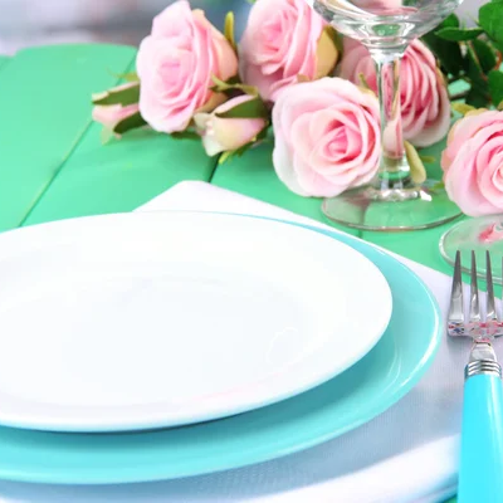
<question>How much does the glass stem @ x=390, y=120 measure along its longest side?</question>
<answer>~0.065m</answer>
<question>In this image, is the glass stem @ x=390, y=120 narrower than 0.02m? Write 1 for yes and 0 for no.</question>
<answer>1</answer>
